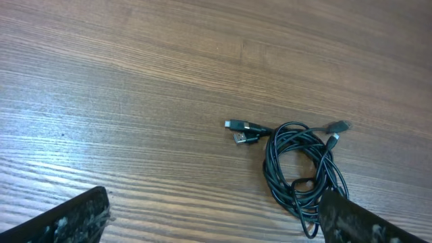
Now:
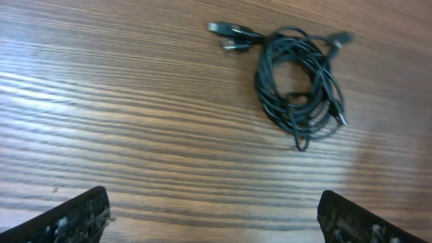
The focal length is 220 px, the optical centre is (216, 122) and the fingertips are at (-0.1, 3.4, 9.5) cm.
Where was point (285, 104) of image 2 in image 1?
[291, 192]
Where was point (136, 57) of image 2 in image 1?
[164, 150]
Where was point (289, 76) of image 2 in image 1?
[294, 163]
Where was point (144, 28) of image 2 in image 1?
[172, 127]
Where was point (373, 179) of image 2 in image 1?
out of view
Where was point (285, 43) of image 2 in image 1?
[289, 135]
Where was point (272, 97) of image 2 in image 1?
[279, 186]
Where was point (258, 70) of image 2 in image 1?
[266, 160]
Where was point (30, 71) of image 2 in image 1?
[81, 165]
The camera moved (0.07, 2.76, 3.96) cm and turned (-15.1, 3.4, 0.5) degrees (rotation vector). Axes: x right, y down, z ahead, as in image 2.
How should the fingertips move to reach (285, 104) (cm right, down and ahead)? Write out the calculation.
In image 1: (291, 192)
Lens distortion: small
Corrected for the turn = (291, 192) rotated by (15.1, -3.4, -0.5) degrees = (274, 131)
Shift in y = 131 - 104 = 27 px
Pixels from centre = 131 - 122 = 9 px
Depth = (focal length * move down - pixels from centre * move ahead) / shift = (220 * 2.76 - 9 * 3.96) / 27 = (607.2 - 35.64) / 27 = 571.56 / 27 = 21.2 cm
Right of the camera = (x - centre x) * depth / focal length = (285 - 216) * 21.2 / 220 = 6.6 cm
Down from the camera = (y - centre y) * depth / focal length = (104 - 122) * 21.2 / 220 = -1.7 cm
Offset = (right, down, depth) - fingertips = (6.6, -1.7, 21.2) - (-0.1, 3.4, 9.5) = (6.7, -5.1, 11.7) cm
Would the fingertips close on that exact spot? no
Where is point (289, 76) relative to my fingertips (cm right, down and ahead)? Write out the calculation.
In image 1: (294, 163)
Lens distortion: small
Corrected for the turn = (294, 163) rotated by (15.1, -3.4, -0.5) degrees = (279, 104)
Shift in y = 104 - 76 = 28 px
Pixels from centre = 104 - 122 = -18 px
Depth = (focal length * move down - pixels from centre * move ahead) / shift = (220 * 2.76 - (-18) * 3.96) / 28 = (607.2 - (-71.28)) / 28 = 678.48 / 28 = 24.2 cm
Right of the camera = (x - centre x) * depth / focal length = (289 - 216) * 24.2 / 220 = 8.0 cm
Down from the camera = (y - centre y) * depth / focal length = (76 - 122) * 24.2 / 220 = -5.1 cm
Offset = (right, down, depth) - fingertips = (8.0, -5.1, 24.2) - (-0.1, 3.4, 9.5) = (8.1, -8.5, 14.7) cm
Would the fingertips close on that exact spot? no
